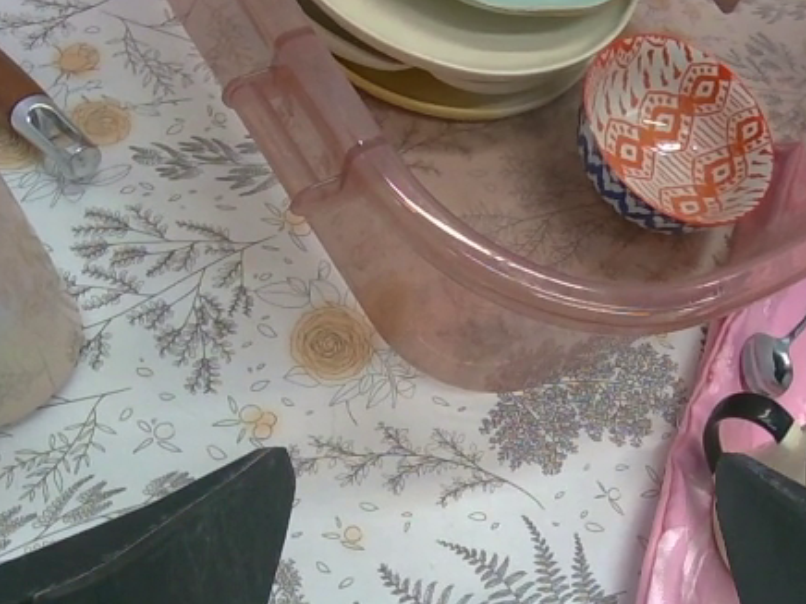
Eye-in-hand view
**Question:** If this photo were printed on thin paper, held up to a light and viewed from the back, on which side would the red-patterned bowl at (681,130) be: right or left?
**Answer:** left

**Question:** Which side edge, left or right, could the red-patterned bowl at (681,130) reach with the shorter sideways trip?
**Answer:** right

